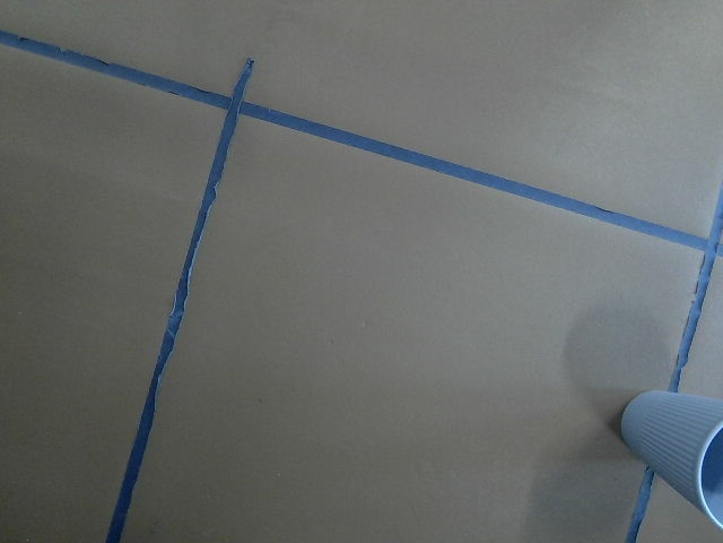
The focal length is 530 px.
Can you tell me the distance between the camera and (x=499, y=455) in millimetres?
419

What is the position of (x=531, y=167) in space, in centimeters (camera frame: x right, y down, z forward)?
(13.5, -8.5, 42.0)

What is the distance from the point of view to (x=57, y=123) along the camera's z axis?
1.289 ft

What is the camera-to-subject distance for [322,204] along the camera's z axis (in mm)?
408

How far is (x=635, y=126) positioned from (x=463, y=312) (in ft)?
0.679

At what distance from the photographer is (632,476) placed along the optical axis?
42.7cm

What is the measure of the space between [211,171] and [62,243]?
123 mm

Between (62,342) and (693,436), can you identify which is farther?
(62,342)

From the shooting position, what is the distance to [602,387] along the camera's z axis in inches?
16.74

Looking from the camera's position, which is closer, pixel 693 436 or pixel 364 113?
pixel 693 436

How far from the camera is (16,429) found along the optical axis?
39.2 cm

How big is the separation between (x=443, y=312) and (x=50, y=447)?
31.5cm

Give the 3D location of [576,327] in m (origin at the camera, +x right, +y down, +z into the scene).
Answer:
(0.173, 0.043, 0.423)

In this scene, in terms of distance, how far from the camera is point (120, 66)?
39.6cm

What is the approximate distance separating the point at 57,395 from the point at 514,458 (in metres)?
0.356

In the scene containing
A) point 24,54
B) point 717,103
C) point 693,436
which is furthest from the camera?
point 717,103

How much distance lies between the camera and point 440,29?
1.357 feet

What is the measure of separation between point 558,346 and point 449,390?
9.6 cm

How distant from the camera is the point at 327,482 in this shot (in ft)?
1.342

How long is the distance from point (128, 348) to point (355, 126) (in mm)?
243

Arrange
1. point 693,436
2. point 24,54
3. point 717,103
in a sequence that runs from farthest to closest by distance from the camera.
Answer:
point 717,103 > point 24,54 > point 693,436

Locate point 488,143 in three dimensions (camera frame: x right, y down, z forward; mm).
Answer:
(100, -104, 417)

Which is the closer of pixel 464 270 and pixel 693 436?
pixel 693 436
